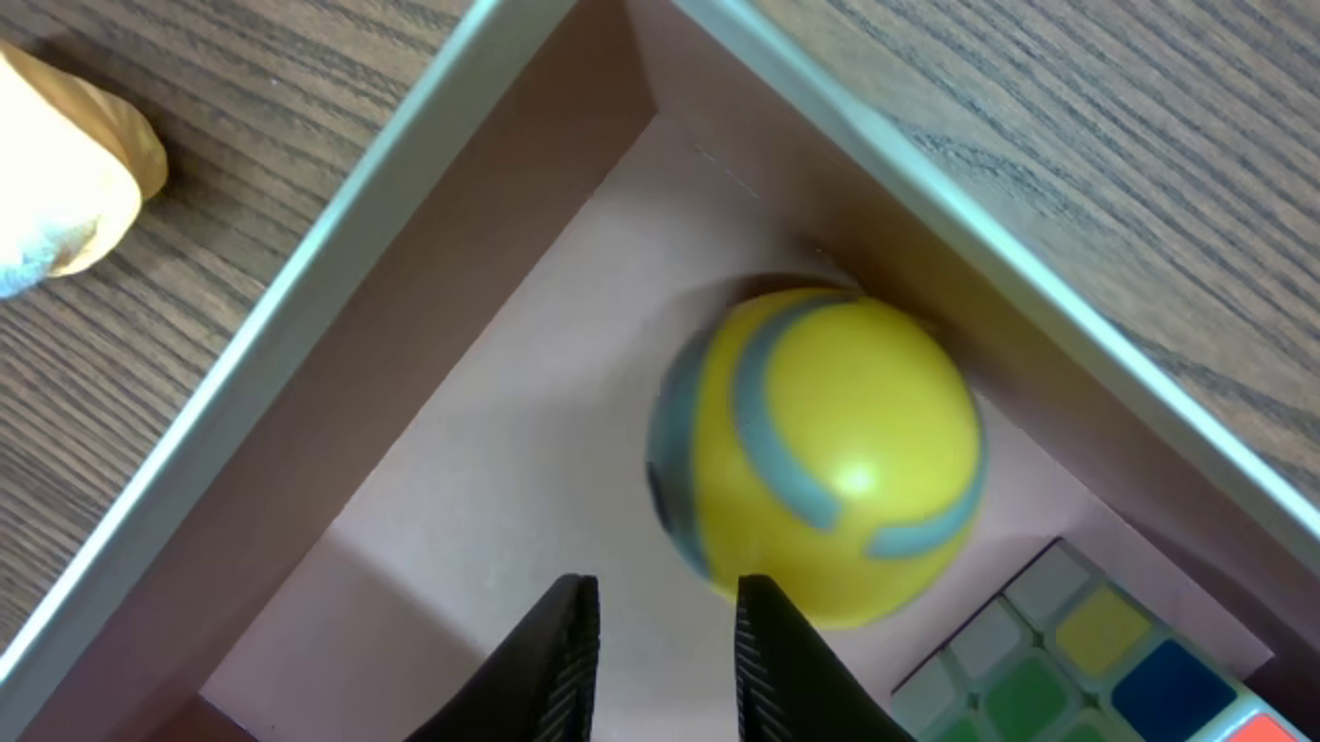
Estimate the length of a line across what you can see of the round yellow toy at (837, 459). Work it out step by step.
Real span ≈ 5.9 cm
Endpoints: (660, 399), (977, 507)
Span in pixels = √((977 − 660)² + (507 − 399)²) = 335 px
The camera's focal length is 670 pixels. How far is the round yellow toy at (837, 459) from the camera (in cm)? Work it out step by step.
Distance from the camera = focal length × real span ÷ span in pixels = 670 × 5.9 ÷ 335 = 11.8 cm
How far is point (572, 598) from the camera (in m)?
0.084
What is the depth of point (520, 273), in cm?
14.7
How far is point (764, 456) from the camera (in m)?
0.110
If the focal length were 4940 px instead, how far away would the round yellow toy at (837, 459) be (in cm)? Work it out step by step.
Distance from the camera = focal length × real span ÷ span in pixels = 4940 × 5.9 ÷ 335 = 87.0 cm
